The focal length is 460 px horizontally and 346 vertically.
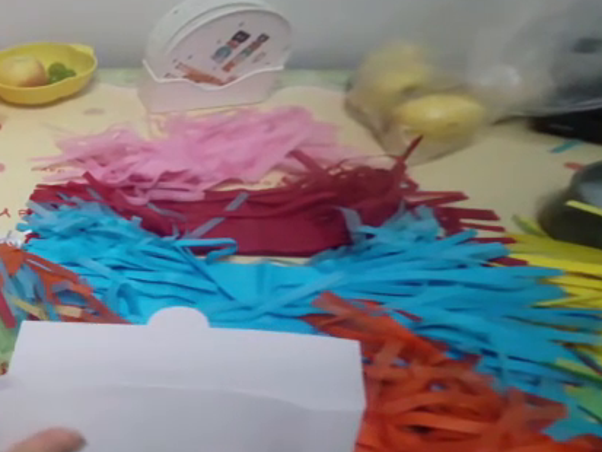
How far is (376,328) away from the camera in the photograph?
18.98 inches

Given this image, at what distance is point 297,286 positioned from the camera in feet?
1.632

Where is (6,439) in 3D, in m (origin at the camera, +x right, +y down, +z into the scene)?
(-0.116, 0.137, 0.189)

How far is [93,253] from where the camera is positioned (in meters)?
0.446

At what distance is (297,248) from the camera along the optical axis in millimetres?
573

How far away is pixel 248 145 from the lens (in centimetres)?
66.9

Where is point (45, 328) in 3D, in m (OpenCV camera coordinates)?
(-0.096, 0.061, 0.193)

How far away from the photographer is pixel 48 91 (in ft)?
2.141

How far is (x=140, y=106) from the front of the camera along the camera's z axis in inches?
28.39

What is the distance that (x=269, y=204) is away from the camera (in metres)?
0.606

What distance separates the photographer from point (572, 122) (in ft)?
2.786

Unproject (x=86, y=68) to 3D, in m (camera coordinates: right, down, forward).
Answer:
(-0.275, -0.332, 0.705)
